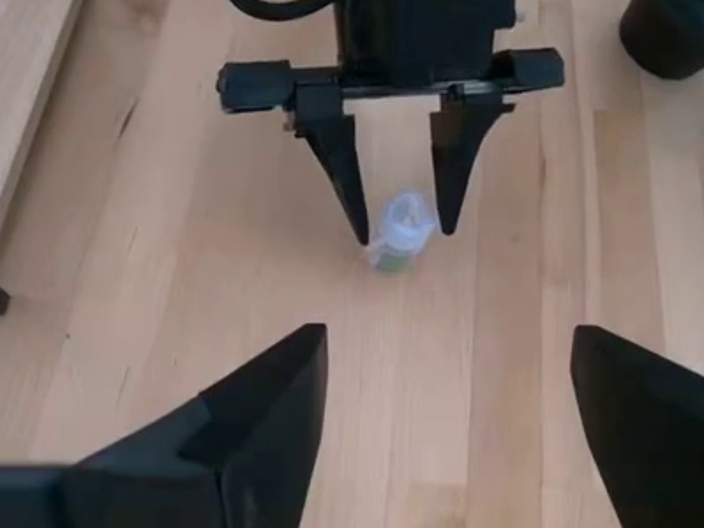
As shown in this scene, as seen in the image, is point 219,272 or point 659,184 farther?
point 659,184

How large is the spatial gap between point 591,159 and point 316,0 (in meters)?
0.260

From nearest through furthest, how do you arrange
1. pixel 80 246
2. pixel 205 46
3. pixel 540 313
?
pixel 80 246 → pixel 540 313 → pixel 205 46

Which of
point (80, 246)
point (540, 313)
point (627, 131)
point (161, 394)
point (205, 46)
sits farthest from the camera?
point (627, 131)

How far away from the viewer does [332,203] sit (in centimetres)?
37.7

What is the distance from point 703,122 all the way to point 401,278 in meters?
0.318

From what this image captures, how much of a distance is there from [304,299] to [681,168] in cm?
32.8

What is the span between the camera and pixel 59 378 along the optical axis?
1.032 ft

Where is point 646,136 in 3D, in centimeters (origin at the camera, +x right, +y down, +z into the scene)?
(24.4, -10.5, 44.6)

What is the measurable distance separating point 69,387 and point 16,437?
1.28 inches

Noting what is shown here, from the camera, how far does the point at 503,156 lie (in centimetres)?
41.4

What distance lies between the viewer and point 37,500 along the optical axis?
0.117 feet

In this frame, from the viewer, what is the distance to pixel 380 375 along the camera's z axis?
0.342 meters

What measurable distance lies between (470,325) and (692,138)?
0.899 ft

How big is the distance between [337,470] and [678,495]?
0.270 m

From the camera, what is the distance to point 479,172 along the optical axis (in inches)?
15.97

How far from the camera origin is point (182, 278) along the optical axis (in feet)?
1.129

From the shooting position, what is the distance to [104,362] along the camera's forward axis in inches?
12.63

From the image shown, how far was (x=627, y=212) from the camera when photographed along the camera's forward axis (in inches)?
16.38

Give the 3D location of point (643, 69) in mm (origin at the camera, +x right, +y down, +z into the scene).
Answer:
(256, -171, 473)

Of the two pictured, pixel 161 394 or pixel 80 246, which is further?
pixel 80 246

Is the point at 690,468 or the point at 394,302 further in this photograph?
the point at 394,302

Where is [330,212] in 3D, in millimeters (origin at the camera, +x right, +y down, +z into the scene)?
(-13, -34, 375)
